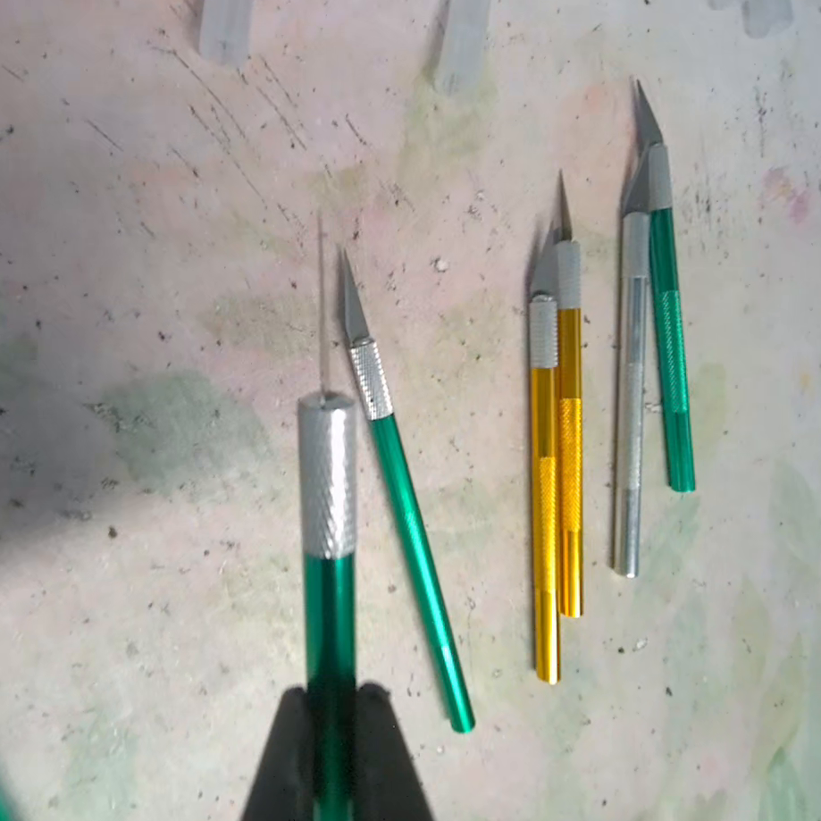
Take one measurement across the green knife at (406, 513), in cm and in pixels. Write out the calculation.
True size ≈ 13.0 cm
Edges: (341, 270), (465, 731)
Size in the image = √((465 − 341)² + (731 − 270)²) = 477 px
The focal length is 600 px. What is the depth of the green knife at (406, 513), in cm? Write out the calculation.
Distance = focal length × true size / size in the image = 600 × 13.0 / 477 = 16.4 cm
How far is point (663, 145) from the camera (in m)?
0.20
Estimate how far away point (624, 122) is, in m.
0.20
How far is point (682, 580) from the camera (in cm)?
21.7
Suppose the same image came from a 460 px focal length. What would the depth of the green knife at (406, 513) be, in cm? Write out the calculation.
Distance = focal length × true size / size in the image = 460 × 13.0 / 477 = 12.5 cm
